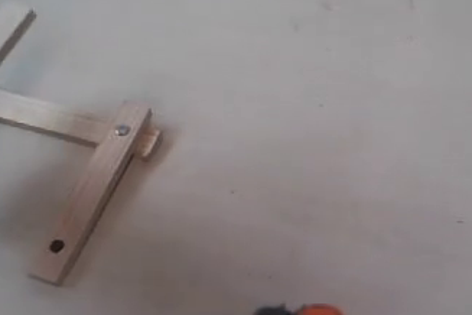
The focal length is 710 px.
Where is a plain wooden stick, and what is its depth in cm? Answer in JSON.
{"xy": [108, 162], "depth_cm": 38.6}
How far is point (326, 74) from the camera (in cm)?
43.4
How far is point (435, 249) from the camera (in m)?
0.36
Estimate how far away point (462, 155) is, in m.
0.40
